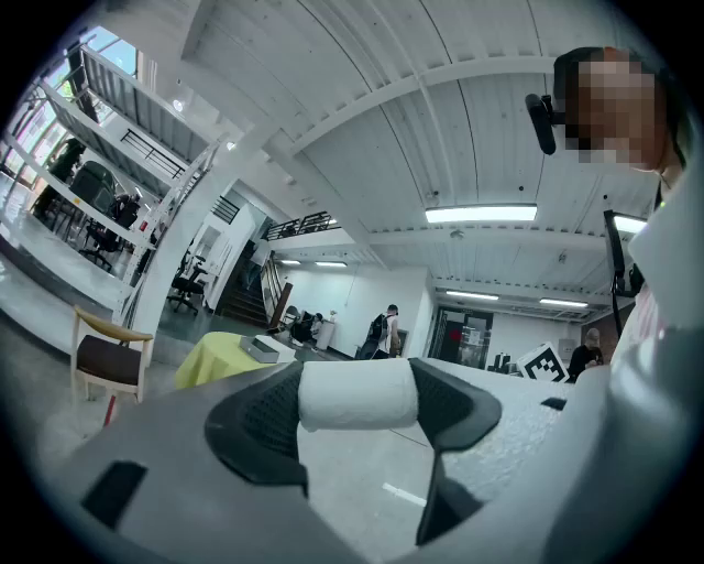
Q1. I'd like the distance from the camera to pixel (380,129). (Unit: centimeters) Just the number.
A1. 136.6

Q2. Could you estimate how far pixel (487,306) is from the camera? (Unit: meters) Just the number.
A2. 4.111

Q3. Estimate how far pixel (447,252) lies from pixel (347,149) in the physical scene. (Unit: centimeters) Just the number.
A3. 253.1

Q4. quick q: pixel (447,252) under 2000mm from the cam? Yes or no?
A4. No

